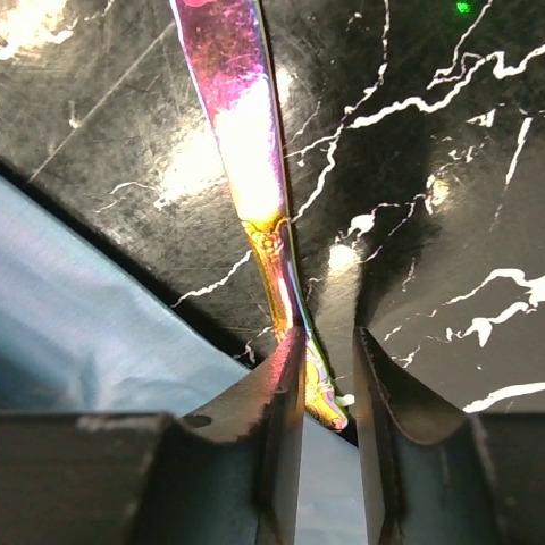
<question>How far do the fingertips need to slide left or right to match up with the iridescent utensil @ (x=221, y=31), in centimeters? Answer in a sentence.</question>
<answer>The left/right gap between the gripper fingers and the iridescent utensil @ (x=221, y=31) measures 2.3cm to the left.</answer>
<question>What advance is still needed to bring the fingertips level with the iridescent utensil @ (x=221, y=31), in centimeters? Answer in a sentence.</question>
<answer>Depth-wise, along the approach, the iridescent utensil @ (x=221, y=31) lies in front of the fingers by 2.6cm.</answer>
